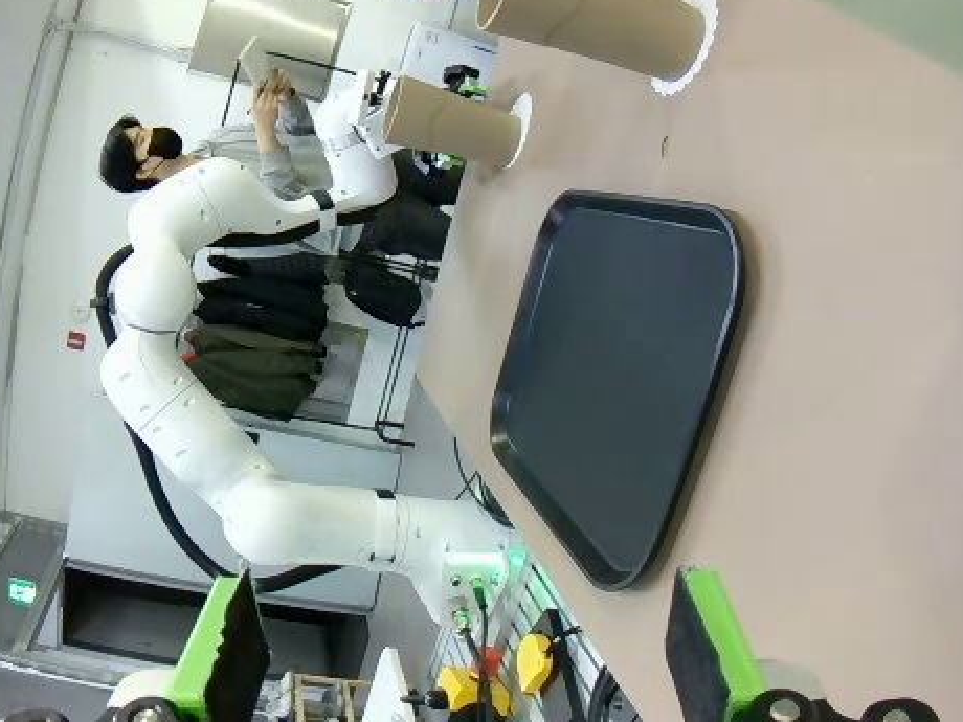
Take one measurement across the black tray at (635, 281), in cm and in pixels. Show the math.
True span ≈ 26.4 cm
Opposite edges: (564, 545), (658, 202)
Apparent span = √((658 - 564)² + (545 - 202)²) = 356 px
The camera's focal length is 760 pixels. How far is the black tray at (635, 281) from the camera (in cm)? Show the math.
Depth = focal length · true span / apparent span = 760 · 26.4 / 356 = 56.4 cm
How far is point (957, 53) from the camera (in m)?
0.167
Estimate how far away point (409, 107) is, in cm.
87.8
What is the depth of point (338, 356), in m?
4.597
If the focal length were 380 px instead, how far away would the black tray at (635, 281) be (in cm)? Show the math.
Depth = focal length · true span / apparent span = 380 · 26.4 / 356 = 28.2 cm
